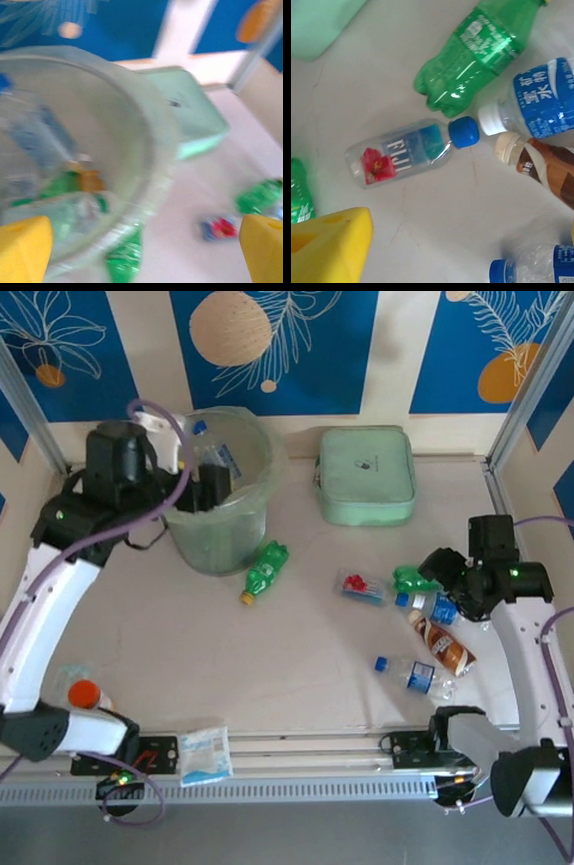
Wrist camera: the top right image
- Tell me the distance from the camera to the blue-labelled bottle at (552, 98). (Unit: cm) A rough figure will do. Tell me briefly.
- Somewhere near 19 centimeters.
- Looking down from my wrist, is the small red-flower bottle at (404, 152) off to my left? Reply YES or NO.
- YES
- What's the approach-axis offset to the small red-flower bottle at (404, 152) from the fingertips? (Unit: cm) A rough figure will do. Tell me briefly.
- Around 15 centimeters to go.
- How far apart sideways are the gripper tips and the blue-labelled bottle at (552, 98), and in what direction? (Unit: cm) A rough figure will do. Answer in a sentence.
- It's 6 centimeters to the right.
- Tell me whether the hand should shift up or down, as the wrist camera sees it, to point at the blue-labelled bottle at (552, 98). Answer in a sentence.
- The answer is up.
